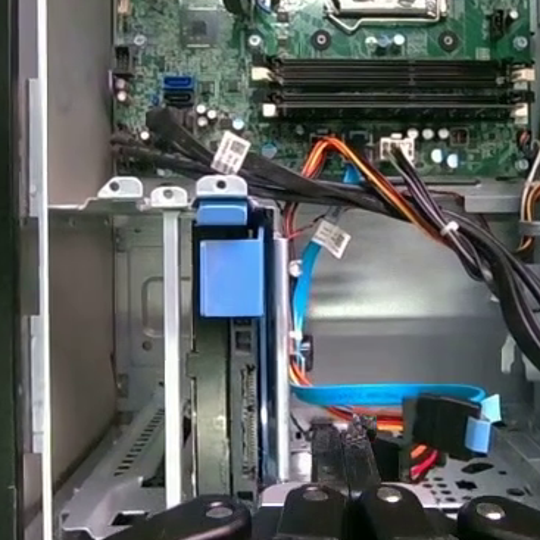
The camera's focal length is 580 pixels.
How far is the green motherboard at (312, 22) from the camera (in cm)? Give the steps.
True size ≈ 24.2 cm
Endpoints: (116, 22), (528, 22)
Apparent size = 528 − 116 = 412 px
Depth = focal length × true size / apparent size = 580 × 24.2 / 412 = 34.1 cm
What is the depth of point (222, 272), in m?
0.198
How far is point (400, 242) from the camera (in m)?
0.359
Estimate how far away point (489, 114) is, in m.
0.332
